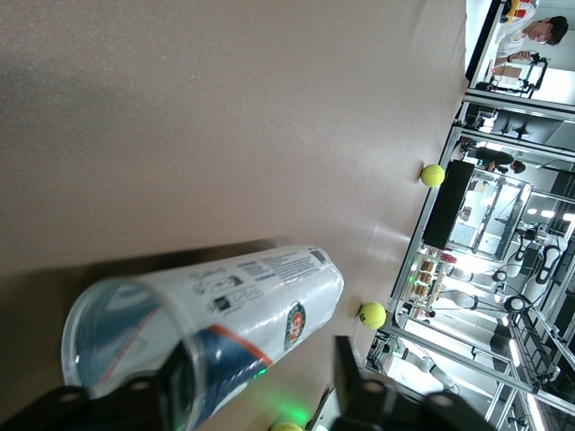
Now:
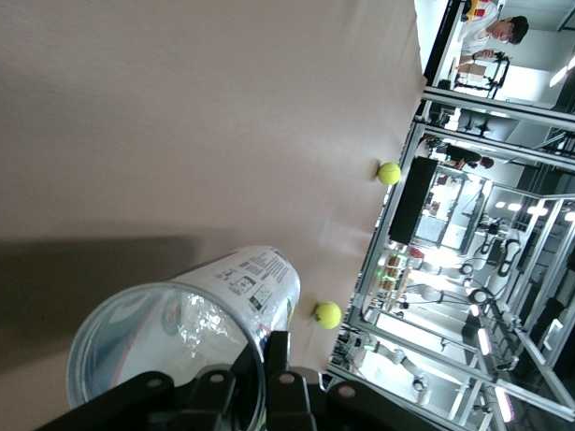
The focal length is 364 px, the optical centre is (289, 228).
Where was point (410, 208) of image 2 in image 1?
[446, 212]
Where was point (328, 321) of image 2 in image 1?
[374, 320]
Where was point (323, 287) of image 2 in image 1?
[367, 288]
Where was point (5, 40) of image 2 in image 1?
[193, 39]
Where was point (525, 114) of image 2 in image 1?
[570, 114]
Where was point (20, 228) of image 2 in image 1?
[178, 206]
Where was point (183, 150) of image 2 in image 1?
[289, 142]
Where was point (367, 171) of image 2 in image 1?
[412, 173]
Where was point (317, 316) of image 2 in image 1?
[362, 316]
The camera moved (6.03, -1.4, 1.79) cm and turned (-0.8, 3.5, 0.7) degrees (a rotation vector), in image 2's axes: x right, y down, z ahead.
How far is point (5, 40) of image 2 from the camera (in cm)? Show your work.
In image 1: (193, 39)
Lens distortion: small
Without the rotation = (193, 39) rotated by (0.8, -3.5, -0.7) degrees = (166, 30)
Disparity in x = 166 - 5 = 161 px
Pixels from centre = 166 - 289 = -123 px
Depth = (focal length * move right - pixels from centre * move ahead) / disparity = (364 * 6.03 - (-123) * 1.79) / 161 = (2194.92 - (-220.17)) / 161 = 2415.09 / 161 = 15.0 cm
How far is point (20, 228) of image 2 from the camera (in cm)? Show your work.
In image 1: (178, 206)
Lens distortion: small
Without the rotation = (178, 206) rotated by (0.8, -3.5, -0.7) degrees = (153, 202)
Disparity in x = 153 - 20 = 133 px
Pixels from centre = 153 - 289 = -136 px
Depth = (focal length * move right - pixels from centre * move ahead) / disparity = (364 * 6.03 - (-136) * 1.79) / 133 = (2194.92 - (-243.44)) / 133 = 2438.36 / 133 = 18.3 cm
